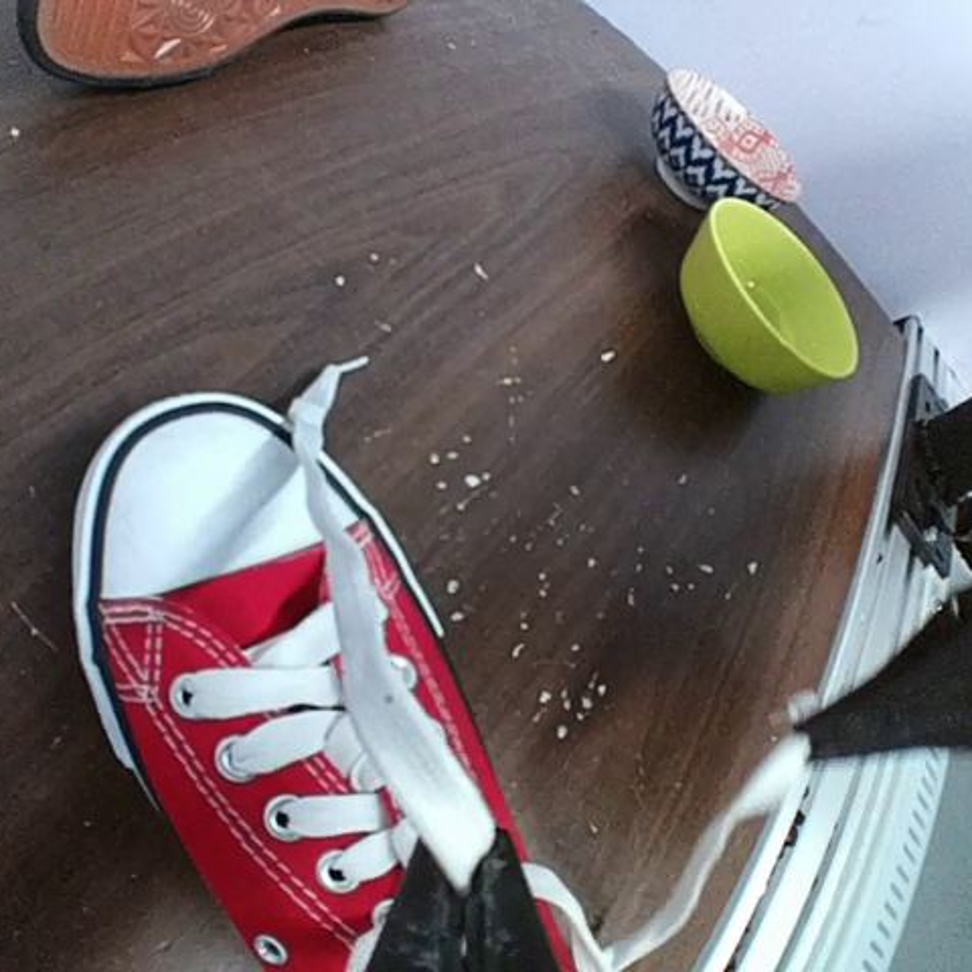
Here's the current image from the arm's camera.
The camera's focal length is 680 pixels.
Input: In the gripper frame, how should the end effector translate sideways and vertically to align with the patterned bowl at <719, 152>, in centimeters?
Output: Right: 14.5cm, up: 13.3cm
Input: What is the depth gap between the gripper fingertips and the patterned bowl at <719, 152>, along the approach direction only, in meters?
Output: 0.324m
